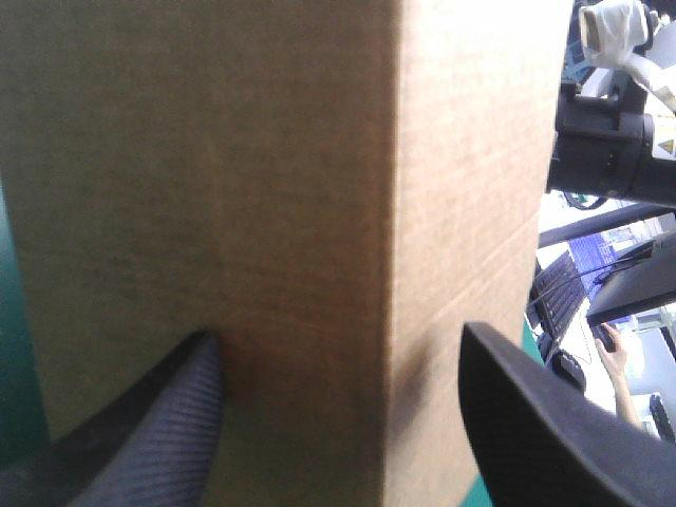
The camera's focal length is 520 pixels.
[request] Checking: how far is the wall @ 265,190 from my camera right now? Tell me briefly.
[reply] It's 102 mm away.
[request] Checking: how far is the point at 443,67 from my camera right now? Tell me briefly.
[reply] It's 101 mm away.
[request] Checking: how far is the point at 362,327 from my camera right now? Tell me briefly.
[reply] It's 101 mm away.
